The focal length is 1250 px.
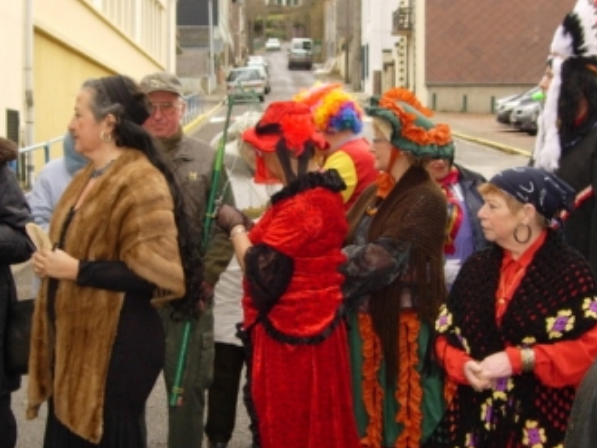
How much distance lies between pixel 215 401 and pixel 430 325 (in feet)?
7.05

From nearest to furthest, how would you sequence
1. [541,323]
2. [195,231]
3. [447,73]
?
[541,323]
[195,231]
[447,73]

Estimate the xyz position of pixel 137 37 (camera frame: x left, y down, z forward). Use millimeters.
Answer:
(4767, -5508, 37176)

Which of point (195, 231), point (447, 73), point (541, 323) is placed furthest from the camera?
point (447, 73)

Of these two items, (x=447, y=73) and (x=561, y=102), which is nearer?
(x=561, y=102)

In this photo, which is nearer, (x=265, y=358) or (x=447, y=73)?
(x=265, y=358)

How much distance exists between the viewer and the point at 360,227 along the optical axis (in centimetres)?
553

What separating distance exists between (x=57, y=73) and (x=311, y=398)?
18430 mm

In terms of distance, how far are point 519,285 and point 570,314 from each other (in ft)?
0.66

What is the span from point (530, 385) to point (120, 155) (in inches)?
69.1

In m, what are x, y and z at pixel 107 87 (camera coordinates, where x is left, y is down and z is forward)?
(0.72, -0.51, 4.76)

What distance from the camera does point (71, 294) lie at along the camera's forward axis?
470 centimetres

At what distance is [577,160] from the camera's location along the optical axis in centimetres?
588

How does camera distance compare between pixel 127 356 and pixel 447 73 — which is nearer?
pixel 127 356

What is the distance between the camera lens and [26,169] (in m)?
17.6

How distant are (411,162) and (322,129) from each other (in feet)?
1.45

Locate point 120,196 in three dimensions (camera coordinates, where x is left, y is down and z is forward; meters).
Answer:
(0.66, -0.10, 4.64)

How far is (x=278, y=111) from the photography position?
4990mm

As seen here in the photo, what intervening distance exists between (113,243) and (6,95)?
13128 millimetres

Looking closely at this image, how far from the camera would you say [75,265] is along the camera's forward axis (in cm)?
453

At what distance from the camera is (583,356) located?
4.03m

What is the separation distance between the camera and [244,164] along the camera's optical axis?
6.11 meters

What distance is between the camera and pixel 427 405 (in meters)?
5.71
